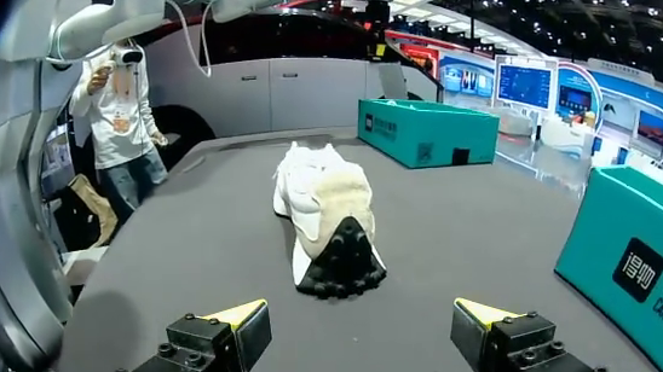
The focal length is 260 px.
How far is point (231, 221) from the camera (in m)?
0.357
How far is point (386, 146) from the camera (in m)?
0.681
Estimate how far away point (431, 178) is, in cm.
53.7
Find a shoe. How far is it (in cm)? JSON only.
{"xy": [322, 189], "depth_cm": 20.2}
